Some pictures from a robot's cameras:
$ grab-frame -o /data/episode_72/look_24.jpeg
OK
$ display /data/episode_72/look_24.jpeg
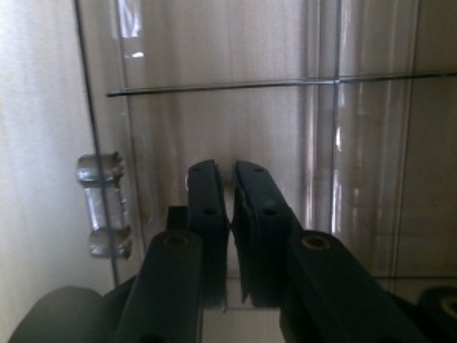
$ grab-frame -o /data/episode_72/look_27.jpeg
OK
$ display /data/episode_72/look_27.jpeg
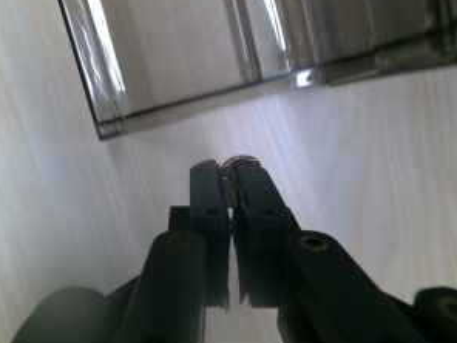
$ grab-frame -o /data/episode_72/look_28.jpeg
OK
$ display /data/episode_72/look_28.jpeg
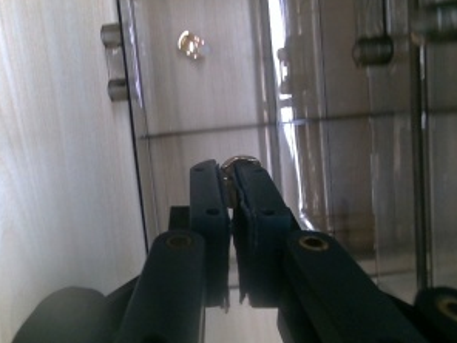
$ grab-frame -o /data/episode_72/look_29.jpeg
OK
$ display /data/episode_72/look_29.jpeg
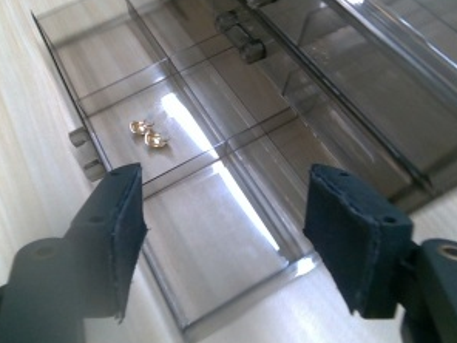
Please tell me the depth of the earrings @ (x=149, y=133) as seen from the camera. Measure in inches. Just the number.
8.2
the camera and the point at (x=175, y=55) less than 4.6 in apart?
No
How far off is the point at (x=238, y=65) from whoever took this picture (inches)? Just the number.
9.2
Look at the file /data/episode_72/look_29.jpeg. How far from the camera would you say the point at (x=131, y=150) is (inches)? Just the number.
8.0
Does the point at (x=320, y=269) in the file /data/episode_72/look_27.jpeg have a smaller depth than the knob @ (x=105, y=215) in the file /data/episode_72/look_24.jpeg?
Yes
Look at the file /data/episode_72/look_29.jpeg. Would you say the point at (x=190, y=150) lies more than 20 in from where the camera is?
No
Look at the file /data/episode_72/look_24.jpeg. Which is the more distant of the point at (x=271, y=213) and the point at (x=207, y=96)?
point at (x=207, y=96)
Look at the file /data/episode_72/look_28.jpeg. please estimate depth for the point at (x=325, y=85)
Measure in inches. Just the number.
6.9
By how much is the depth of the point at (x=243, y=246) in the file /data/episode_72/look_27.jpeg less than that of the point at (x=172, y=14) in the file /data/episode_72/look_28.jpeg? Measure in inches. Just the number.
3.2
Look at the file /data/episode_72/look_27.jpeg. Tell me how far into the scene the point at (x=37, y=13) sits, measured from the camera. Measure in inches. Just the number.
5.4
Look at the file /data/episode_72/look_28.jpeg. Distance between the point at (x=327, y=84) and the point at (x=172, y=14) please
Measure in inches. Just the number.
3.4
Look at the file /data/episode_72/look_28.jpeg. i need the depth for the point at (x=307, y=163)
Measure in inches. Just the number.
7.1
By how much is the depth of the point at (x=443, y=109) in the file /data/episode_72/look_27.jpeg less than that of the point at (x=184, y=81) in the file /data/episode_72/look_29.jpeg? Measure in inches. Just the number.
2.7
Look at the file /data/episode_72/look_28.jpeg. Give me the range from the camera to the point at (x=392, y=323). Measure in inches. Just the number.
2.1
